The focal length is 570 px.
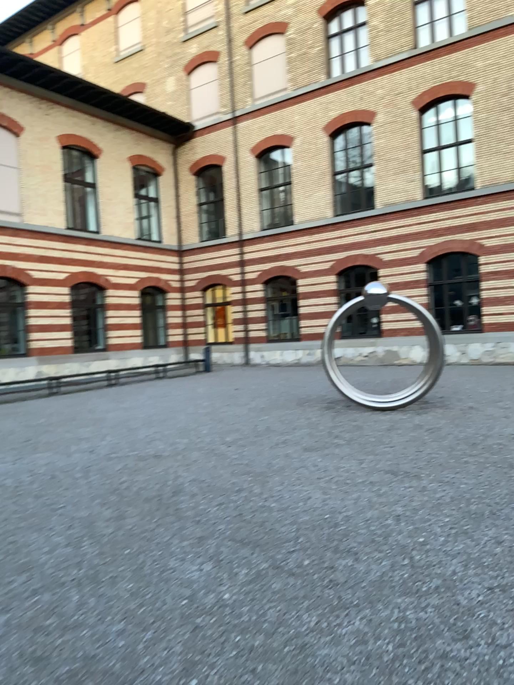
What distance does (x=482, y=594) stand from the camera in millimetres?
3072

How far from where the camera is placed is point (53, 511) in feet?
16.0

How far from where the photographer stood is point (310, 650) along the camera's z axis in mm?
2678

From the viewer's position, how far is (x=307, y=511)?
4.59 m

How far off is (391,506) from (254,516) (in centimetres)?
109

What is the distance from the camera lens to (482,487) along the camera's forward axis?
4.76 meters

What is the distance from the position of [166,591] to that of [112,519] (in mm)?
1431

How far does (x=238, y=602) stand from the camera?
10.4 feet

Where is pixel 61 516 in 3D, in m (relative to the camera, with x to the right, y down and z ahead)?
(-1.61, 1.51, 4.75)

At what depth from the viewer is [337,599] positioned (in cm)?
314

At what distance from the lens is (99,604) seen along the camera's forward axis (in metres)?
3.21

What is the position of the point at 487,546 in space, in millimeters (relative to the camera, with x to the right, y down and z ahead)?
(1483, 1352, 3662)

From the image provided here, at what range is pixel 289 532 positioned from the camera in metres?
4.16

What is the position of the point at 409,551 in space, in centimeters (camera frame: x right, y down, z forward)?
(99, 140, 369)
